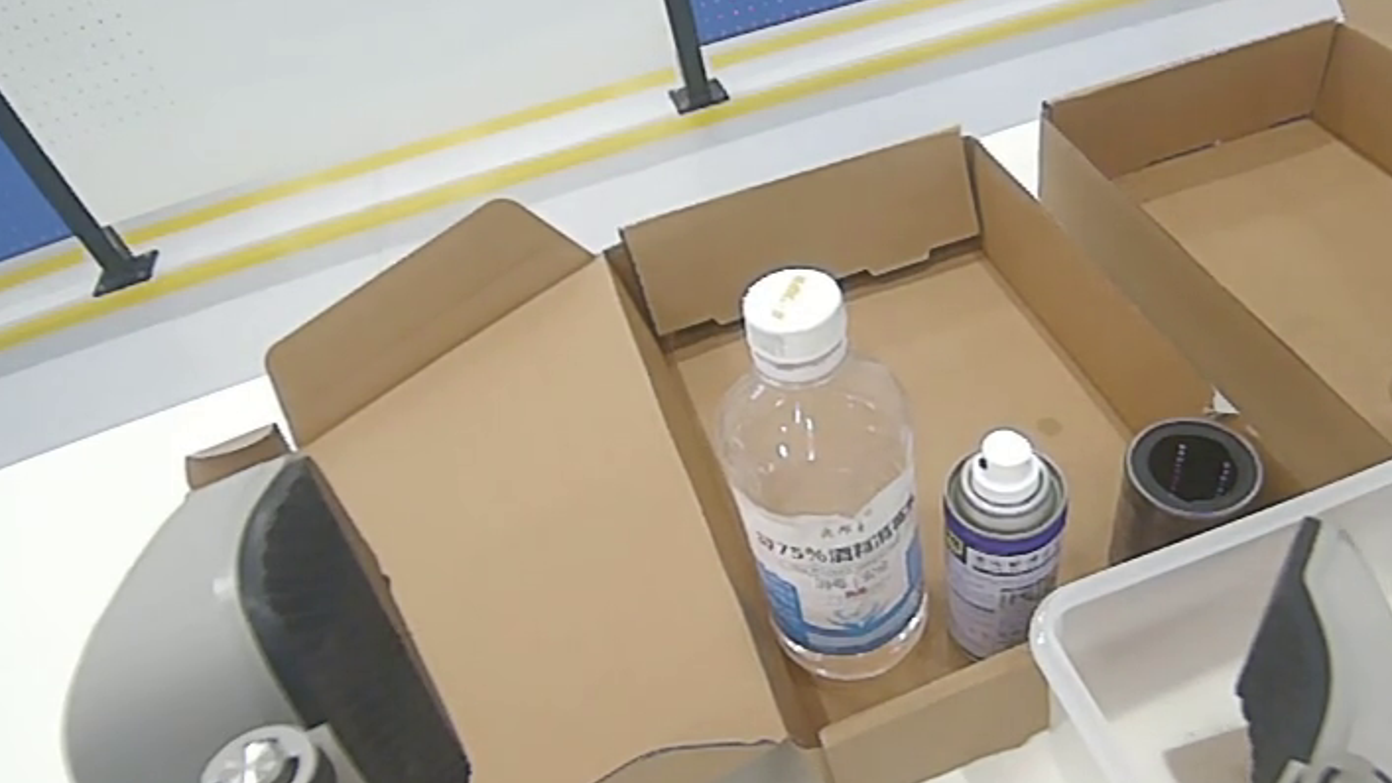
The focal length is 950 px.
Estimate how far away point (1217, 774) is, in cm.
35.5
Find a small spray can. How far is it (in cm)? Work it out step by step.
Location: (1005, 494)
Endpoints: (946, 543), (1062, 543)
Span in the image = 1062 − 946 = 116 px
Actual span ≈ 4.1 cm
Depth = focal length × actual span ÷ span in the image = 950 × 4.1 ÷ 116 = 33.6 cm
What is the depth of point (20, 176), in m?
2.048
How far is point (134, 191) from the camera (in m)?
2.173
